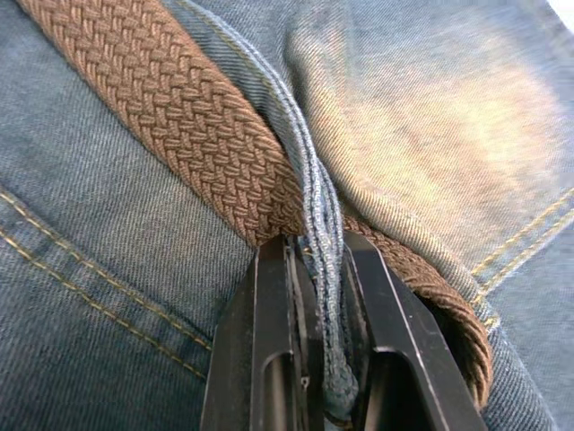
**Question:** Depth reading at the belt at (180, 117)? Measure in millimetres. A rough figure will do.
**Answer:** around 89 mm

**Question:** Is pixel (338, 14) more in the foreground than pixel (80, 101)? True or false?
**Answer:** false

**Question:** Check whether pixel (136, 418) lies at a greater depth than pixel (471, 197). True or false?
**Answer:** false

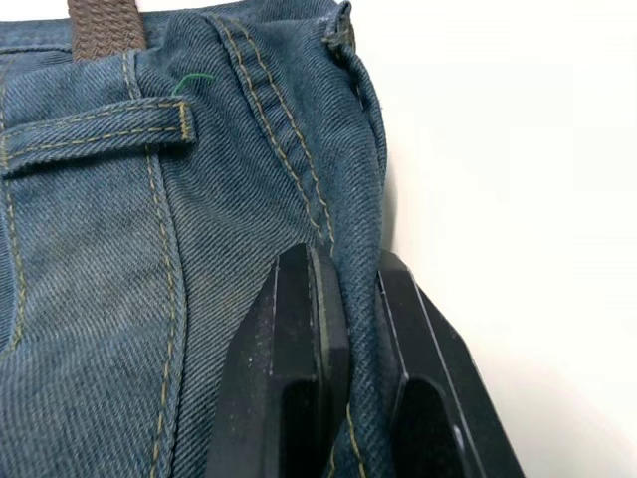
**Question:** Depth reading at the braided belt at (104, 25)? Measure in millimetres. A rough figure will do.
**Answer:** around 132 mm

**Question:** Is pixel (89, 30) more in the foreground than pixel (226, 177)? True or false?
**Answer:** false

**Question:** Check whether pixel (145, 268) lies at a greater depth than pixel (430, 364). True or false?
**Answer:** true

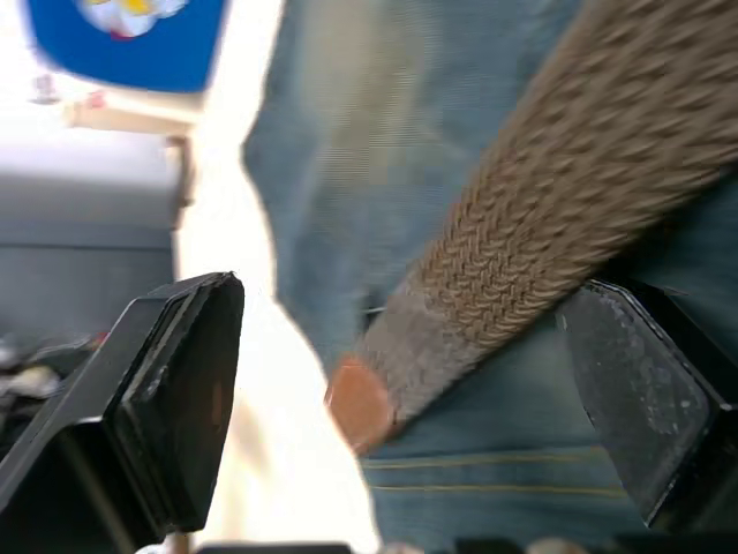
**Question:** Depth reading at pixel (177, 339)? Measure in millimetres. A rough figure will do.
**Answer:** around 66 mm

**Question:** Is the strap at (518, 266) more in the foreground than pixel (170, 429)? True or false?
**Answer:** false

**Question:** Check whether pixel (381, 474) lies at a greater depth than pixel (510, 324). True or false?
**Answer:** true

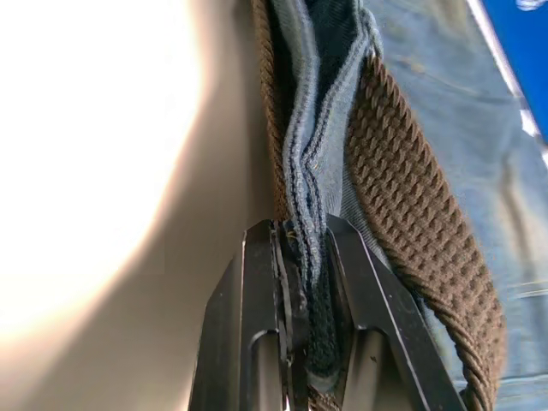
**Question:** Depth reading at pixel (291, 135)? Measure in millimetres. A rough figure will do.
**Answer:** around 80 mm

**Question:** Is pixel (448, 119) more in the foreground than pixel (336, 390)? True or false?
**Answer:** false

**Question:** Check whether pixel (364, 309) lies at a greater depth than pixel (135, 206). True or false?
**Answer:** false

